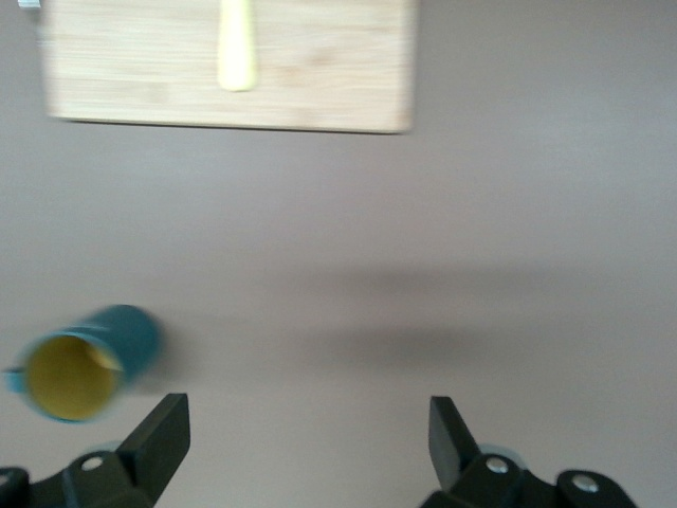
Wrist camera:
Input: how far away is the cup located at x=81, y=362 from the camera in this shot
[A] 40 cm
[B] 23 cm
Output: [A] 40 cm
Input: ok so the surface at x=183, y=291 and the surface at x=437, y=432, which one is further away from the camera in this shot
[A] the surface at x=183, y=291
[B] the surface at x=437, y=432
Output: [A] the surface at x=183, y=291
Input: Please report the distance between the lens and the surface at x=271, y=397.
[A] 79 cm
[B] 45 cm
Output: [B] 45 cm
